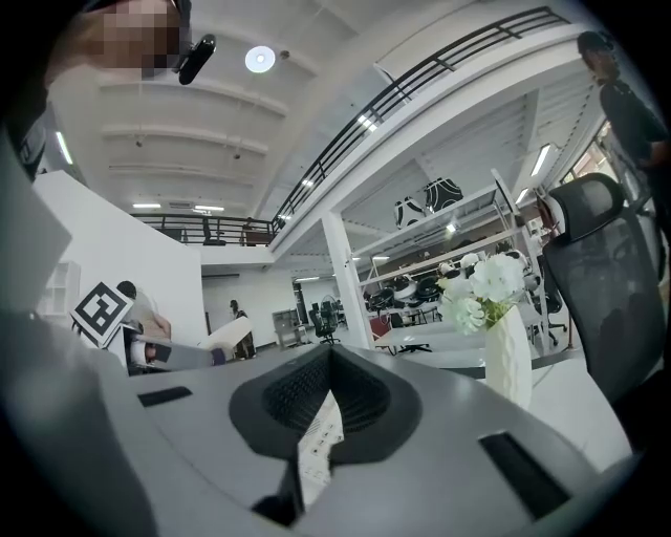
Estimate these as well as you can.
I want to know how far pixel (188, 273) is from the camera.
About 1.75 meters from the camera.

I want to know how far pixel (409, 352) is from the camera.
About 2.31 meters from the camera.

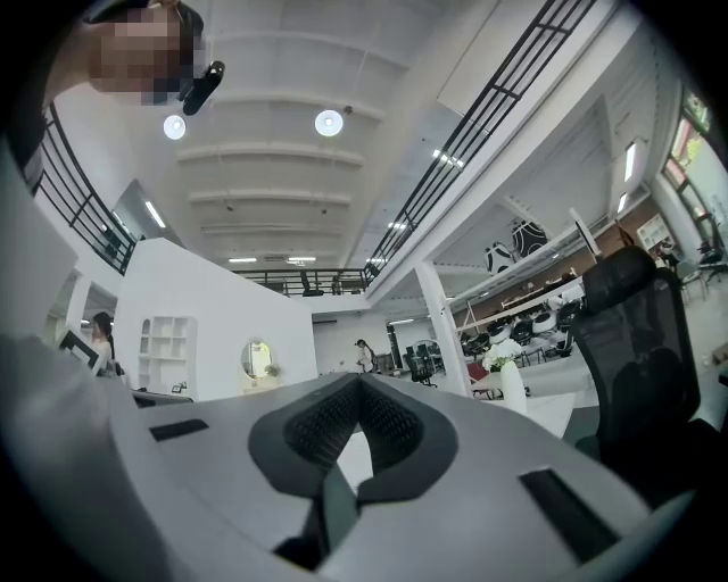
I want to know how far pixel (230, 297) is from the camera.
About 2.42 meters from the camera.

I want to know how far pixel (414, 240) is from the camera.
About 2.74 meters from the camera.

